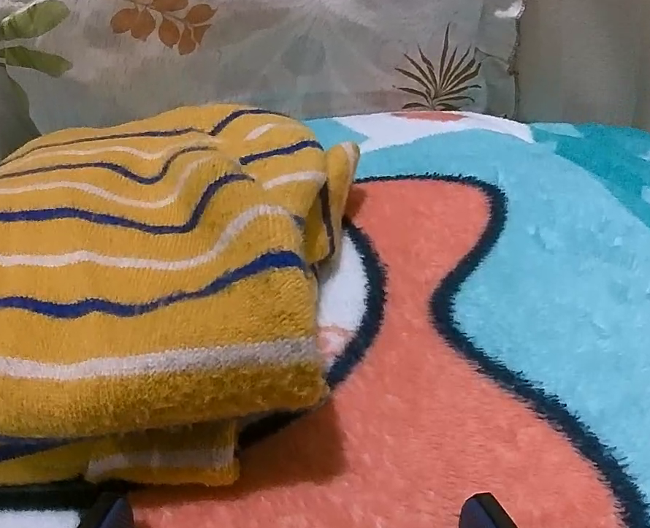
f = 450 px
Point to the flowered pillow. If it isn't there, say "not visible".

(273, 16)

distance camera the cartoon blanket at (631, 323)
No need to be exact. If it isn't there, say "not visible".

15 cm

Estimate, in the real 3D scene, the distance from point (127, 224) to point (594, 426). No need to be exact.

17 cm

